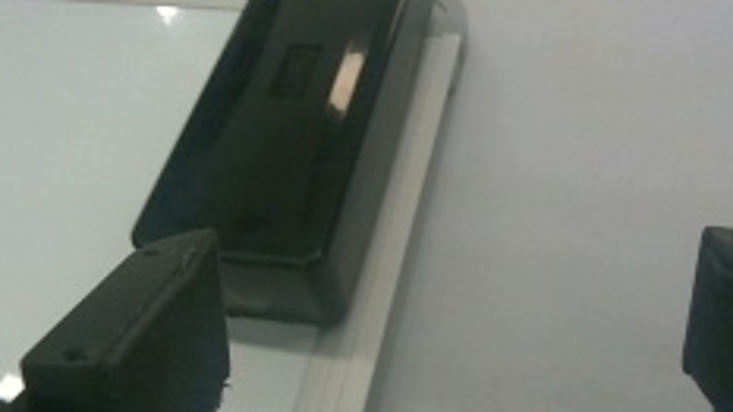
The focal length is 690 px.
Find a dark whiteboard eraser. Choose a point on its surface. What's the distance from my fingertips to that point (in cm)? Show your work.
Where the fingertips would meet: pixel (461, 319), depth ~ 11.2 cm
Dark whiteboard eraser: pixel (278, 171), depth ~ 16.9 cm
Ahead = object depth - fingertip depth = 16.9 - 11.2 = 5.7 cm
Right of the fingertips ~ -4.1 cm
Down from the fingertips ~ -3.3 cm
Total distance = sqrt(ahead**2 + right**2 + down**2) = sqrt(5.7**2 + (-4.1)**2 + (-3.3)**2) = 7.8 cm
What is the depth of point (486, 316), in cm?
18.1
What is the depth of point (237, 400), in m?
0.169
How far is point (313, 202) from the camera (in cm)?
16.3
